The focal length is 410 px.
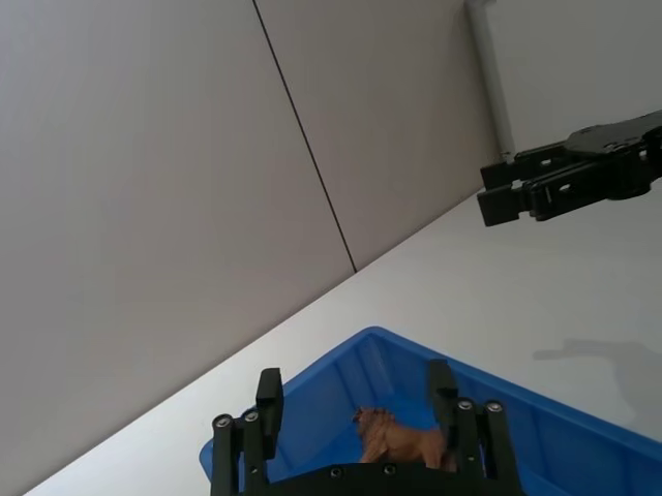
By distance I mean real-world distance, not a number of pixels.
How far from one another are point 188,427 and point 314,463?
0.599ft

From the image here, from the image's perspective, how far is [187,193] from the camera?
0.52 metres

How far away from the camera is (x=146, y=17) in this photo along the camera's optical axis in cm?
47.6

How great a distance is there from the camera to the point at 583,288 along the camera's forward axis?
1.398 ft

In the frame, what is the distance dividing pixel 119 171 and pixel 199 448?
31.9 centimetres

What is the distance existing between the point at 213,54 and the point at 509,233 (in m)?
0.48

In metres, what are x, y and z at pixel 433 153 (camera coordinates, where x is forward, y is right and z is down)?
(0.756, 0.188, -0.164)

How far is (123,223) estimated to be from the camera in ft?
1.57

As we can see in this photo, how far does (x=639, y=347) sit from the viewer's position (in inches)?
12.98

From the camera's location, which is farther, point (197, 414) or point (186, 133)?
point (186, 133)

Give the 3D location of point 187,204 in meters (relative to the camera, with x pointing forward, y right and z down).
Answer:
(0.518, -0.185, -0.048)

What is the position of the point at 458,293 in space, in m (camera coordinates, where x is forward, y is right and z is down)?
(0.502, 0.155, 0.064)

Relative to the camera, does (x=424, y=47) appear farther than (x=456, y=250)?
Yes

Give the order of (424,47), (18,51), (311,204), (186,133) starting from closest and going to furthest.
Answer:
(18,51) < (186,133) < (311,204) < (424,47)

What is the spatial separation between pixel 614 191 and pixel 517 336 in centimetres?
22.0

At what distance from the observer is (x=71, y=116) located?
1.449 feet

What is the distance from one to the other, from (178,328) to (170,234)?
0.12 meters

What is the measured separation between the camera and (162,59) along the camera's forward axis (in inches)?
19.29

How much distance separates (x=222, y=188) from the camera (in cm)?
54.3

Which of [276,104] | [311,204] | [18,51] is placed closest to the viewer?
[18,51]

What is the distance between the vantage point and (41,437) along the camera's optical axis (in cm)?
44.3

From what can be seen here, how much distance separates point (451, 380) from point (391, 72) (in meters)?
0.62
